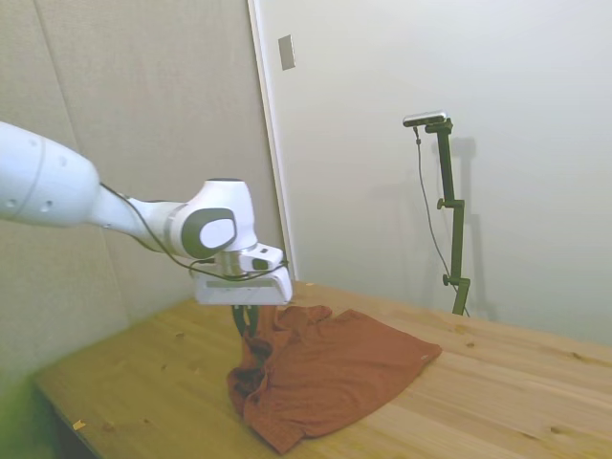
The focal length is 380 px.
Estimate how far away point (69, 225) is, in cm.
49.2
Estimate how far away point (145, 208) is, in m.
0.678
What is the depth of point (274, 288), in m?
0.741
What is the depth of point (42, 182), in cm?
43.6
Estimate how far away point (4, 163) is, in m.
0.410
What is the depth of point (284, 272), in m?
0.749
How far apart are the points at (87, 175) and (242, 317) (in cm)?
41.9
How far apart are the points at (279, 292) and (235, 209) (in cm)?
18.2
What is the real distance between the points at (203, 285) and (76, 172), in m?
0.363
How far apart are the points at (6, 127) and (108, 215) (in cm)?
20.9
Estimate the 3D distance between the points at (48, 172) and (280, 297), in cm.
44.1
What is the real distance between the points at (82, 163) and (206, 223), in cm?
20.0
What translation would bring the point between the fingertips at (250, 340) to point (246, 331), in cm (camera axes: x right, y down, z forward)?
-0.6, -2.4, -1.5
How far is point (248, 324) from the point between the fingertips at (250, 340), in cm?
4.7
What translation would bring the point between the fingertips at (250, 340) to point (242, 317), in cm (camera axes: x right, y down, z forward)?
-1.2, -5.5, -2.7
